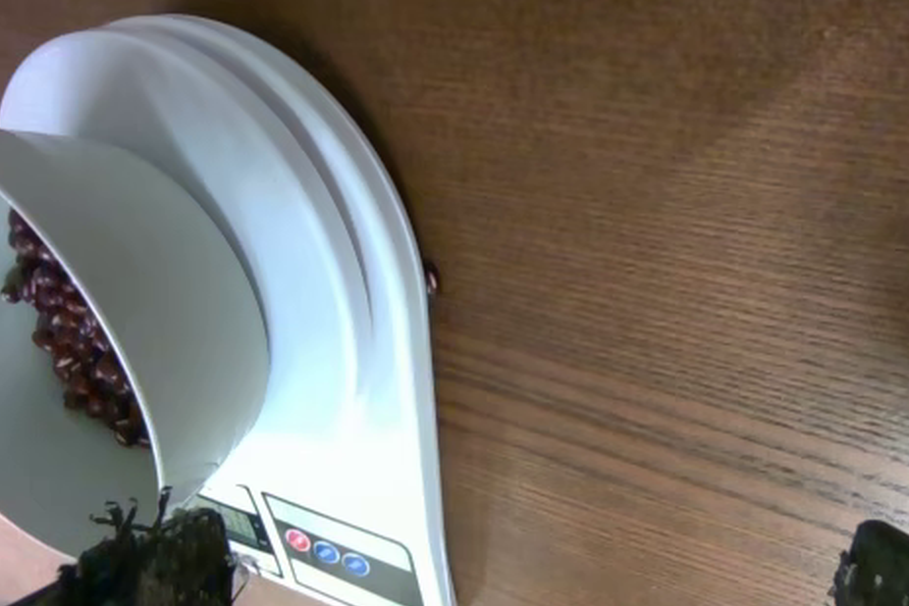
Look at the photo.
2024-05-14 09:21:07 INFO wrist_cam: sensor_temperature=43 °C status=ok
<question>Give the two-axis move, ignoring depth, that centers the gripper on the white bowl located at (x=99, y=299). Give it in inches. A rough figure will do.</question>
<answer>left by 4 inches / up by 1 inch</answer>
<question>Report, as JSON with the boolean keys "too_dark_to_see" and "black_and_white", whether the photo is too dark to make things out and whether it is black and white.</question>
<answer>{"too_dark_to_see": false, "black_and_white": false}</answer>
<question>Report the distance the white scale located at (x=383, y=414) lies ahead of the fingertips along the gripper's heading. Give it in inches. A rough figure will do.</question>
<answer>4 inches</answer>
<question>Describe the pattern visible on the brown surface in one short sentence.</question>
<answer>The brown surface has a streaky wood-grain pattern.</answer>
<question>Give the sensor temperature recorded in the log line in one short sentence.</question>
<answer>The recorded sensor temperature is 43 °C.</answer>
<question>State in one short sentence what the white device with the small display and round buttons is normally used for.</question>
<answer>It is normally used for weighing things, such as food ingredients.</answer>
